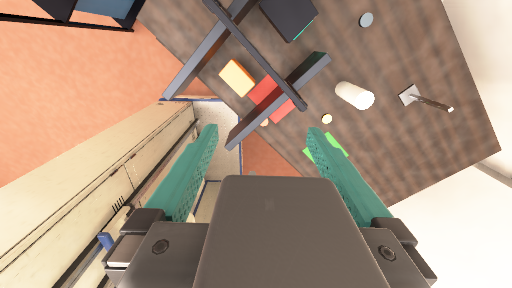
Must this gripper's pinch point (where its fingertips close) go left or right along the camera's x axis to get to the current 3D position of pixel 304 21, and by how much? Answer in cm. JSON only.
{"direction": "right", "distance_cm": 9.7}

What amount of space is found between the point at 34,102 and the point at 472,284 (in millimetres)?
3021

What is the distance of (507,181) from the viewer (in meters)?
0.995

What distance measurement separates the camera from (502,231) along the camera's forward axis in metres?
0.822

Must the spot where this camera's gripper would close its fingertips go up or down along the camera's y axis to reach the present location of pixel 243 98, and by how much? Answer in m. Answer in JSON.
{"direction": "up", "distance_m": 0.119}

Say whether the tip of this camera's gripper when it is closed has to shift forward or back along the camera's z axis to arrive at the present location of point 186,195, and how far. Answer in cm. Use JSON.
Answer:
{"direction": "back", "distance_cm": 7.7}

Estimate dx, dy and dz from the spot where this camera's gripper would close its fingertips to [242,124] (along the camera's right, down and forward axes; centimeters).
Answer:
(-4.3, -4.4, 33.0)

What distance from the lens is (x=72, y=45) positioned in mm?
1312

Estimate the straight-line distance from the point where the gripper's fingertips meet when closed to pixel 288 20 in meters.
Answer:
0.339

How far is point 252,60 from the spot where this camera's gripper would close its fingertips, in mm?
366

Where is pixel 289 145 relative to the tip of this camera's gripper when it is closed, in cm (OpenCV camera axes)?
(10.2, 1.4, 42.1)

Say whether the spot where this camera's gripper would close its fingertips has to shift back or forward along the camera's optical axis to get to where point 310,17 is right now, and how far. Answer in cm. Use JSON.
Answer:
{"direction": "forward", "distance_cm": 21.5}

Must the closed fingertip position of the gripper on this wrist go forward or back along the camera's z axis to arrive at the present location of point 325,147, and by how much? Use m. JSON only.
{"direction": "back", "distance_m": 0.037}

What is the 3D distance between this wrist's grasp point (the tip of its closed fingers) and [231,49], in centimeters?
37.6

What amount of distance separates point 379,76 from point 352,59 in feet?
0.298

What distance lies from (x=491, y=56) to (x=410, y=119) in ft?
1.323

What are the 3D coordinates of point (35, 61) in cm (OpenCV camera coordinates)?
(-164.8, -61.7, 136.7)

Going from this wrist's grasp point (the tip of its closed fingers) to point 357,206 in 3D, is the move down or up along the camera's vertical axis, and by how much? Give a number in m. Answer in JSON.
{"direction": "down", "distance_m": 0.038}

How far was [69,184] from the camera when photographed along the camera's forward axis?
52.8 centimetres

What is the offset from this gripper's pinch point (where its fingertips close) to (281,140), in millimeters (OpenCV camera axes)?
(75, -2, 412)
